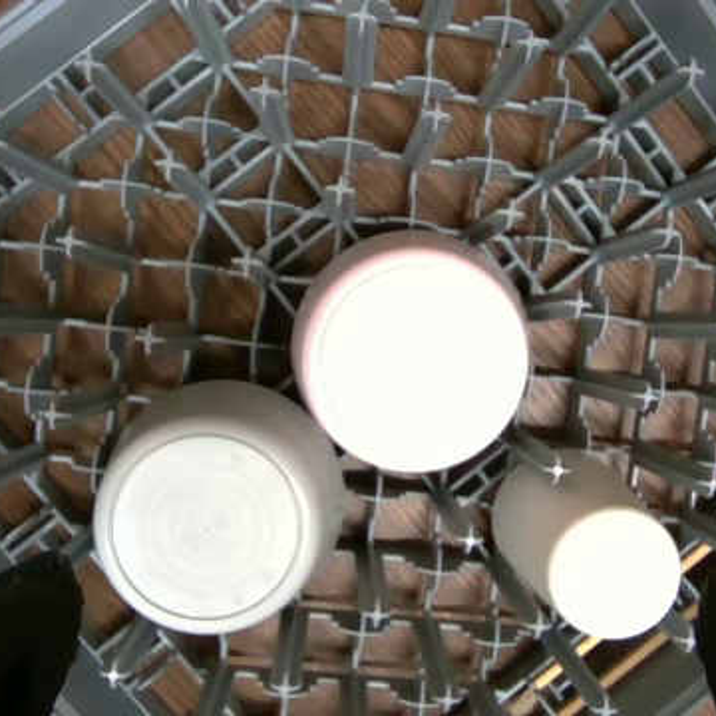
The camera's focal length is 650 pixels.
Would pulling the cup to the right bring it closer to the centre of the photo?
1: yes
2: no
2: no
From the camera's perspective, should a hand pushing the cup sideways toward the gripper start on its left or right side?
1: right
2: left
1: right
